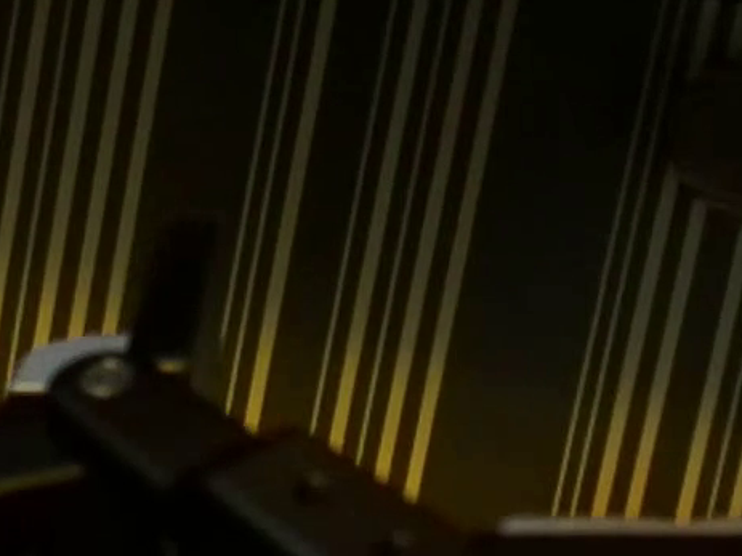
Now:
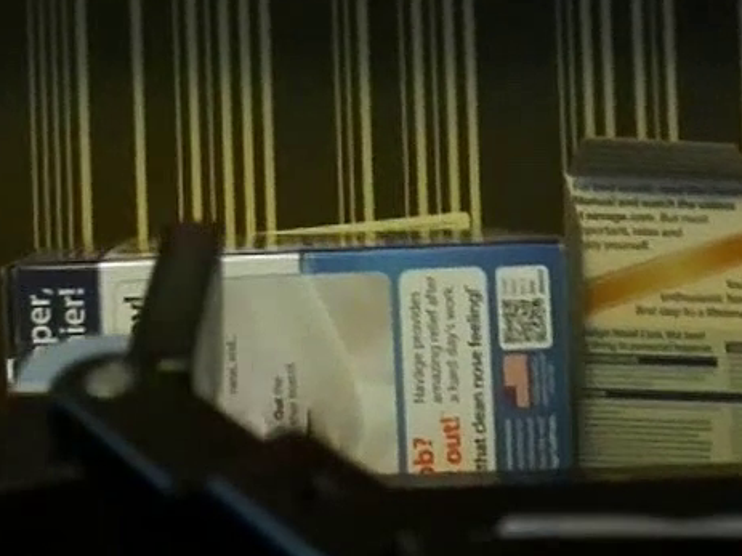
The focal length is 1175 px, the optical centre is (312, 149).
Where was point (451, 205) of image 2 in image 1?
hidden
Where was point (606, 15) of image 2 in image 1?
[676, 317]
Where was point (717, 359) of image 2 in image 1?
out of view
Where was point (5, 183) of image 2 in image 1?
out of view
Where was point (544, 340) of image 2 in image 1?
out of view
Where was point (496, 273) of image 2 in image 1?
out of view
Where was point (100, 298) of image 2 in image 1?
out of view
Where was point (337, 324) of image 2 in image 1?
out of view
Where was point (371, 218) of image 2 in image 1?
hidden
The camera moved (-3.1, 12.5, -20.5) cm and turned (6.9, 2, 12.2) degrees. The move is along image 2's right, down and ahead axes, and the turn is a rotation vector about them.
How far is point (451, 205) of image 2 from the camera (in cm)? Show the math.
Match in image 1: hidden, so can't triangulate
Depth by eye ≈ 52.3 cm
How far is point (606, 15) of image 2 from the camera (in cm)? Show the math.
Match in image 1: (676, 317)
Lens distortion: small
Without the rotation = (676, 317) rotated by (-6.9, -2, -12.2) degrees = (681, 383)
Disparity in y = 383 − 15 = 368 px
Pixels from centre = 383 − 149 = 234 px
Depth = (focal length × move down − pixels from centre × move ahead) ÷ disparity = (1175 × 12.5 − 234 × (-20.5)) ÷ 368 = (14687.5 − (-4797)) ÷ 368 = 19484.5 ÷ 368 = 52.9 cm
